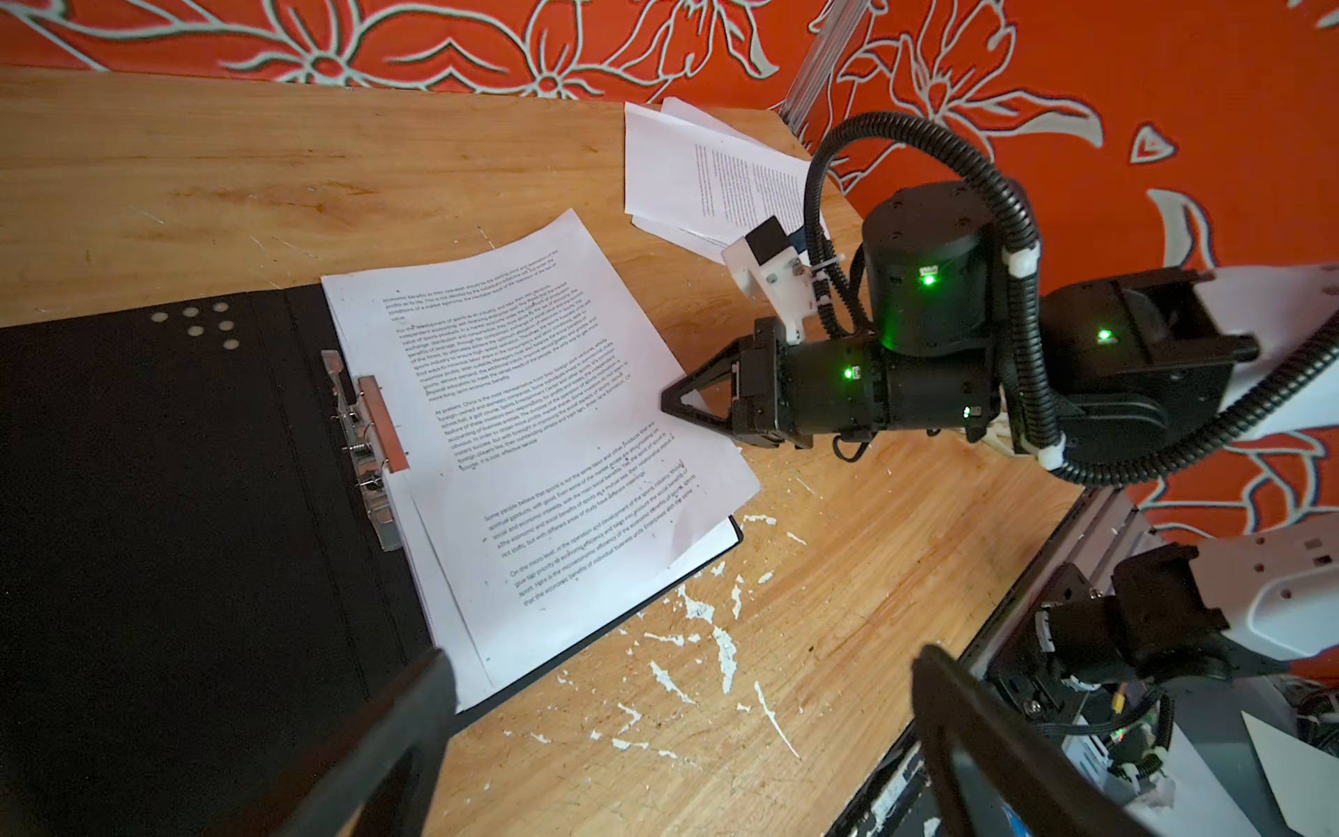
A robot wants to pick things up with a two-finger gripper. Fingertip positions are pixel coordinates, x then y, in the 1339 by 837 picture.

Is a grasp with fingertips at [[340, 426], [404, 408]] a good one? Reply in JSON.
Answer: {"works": true}

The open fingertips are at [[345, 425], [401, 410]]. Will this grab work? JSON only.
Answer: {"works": true}

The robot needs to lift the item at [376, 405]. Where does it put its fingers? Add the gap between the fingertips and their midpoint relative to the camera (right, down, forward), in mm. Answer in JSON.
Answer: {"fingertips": [[313, 448], [423, 425]], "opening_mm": 61, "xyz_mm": [-202, 21, 307]}

